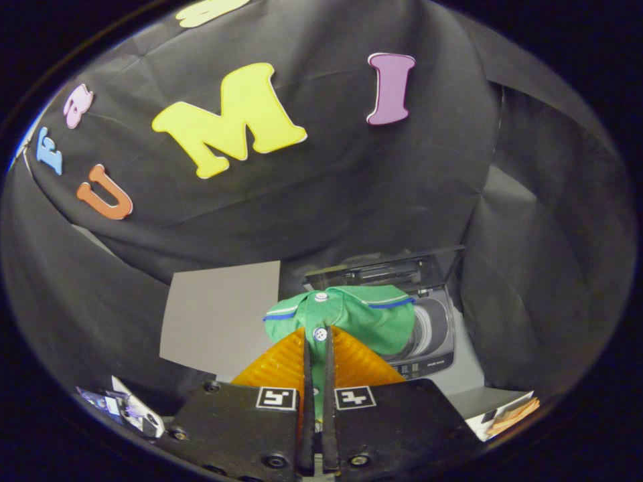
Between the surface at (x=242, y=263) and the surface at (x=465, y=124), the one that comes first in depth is the surface at (x=465, y=124).
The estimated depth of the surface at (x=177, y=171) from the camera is 522 mm.
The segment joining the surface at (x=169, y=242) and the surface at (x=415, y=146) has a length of 1105 mm.
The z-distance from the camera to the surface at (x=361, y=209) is 884 mm.
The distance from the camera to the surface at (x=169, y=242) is 826 mm.
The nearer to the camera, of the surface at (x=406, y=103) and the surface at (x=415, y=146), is the surface at (x=406, y=103).
